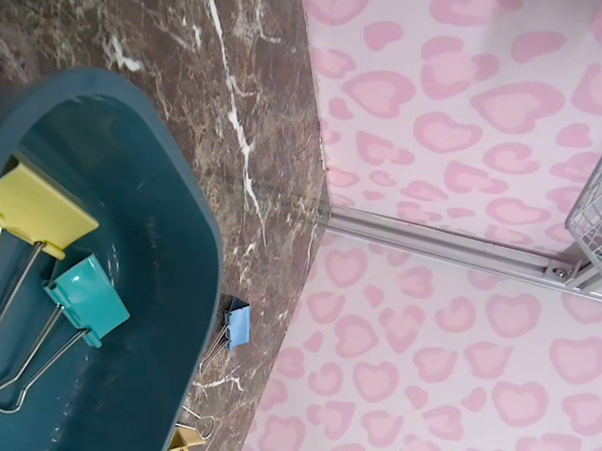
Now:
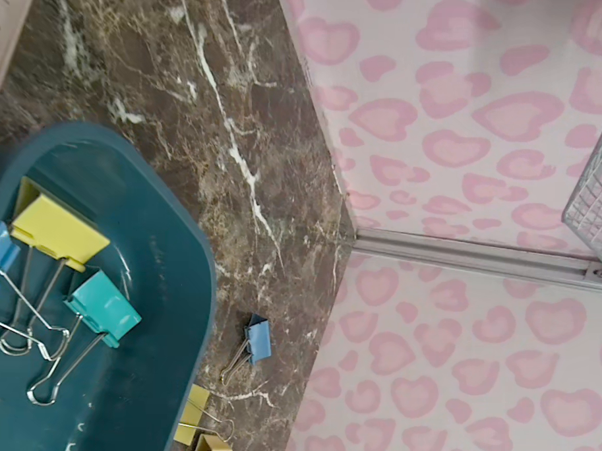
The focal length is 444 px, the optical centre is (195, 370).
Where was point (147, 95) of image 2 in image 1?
[148, 37]
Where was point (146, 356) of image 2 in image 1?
[135, 354]
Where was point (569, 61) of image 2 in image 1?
[581, 54]
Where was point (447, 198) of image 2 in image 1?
[427, 183]
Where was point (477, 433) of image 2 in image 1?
[431, 420]
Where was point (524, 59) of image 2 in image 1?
[537, 46]
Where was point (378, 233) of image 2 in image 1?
[352, 213]
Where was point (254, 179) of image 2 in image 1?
[249, 148]
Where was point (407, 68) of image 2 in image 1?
[414, 40]
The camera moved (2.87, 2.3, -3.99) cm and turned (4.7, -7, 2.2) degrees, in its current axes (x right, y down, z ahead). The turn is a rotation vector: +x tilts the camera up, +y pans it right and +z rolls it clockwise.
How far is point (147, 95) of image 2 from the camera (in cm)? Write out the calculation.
Same point in image 1: (148, 37)
Lens distortion: small, but non-square pixels can throw off triangulation
Depth ≈ 27.6 cm
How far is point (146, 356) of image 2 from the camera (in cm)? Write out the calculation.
Same point in image 1: (135, 354)
Lens distortion: small
Without the rotation = (135, 354) rotated by (-4.7, 7, -2.2) degrees = (190, 392)
Disparity in x = 190 − 146 = 44 px
Pixels from centre = 190 − 195 = -5 px
Depth = (focal length × move right − pixels from centre × move ahead) / disparity = (444 × 2.87 − (-5) × (-3.99)) / 44 = (1274.28 − 19.95) / 44 = 1254.33 / 44 = 28.5 cm
